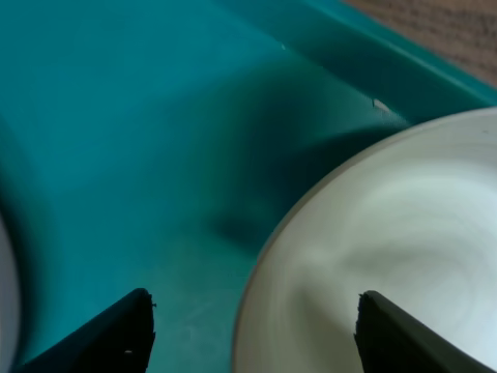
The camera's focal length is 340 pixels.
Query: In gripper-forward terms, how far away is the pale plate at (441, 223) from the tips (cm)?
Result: 3.0cm
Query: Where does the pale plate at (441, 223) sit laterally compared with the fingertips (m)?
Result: Right 0.066m
